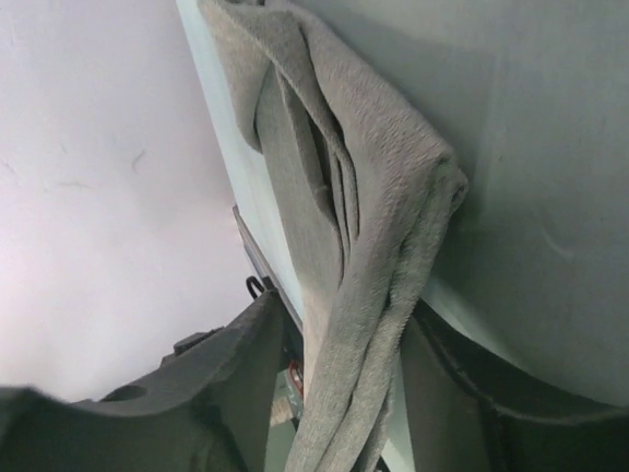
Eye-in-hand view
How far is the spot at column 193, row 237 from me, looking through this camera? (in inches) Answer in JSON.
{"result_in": 31.6}
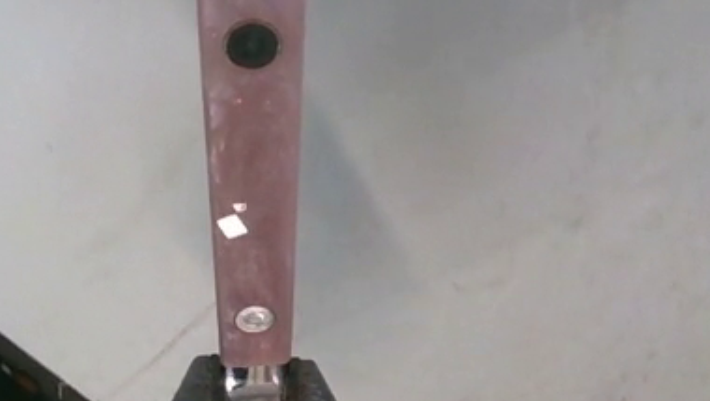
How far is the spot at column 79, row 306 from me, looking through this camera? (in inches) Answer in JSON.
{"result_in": 8.1}
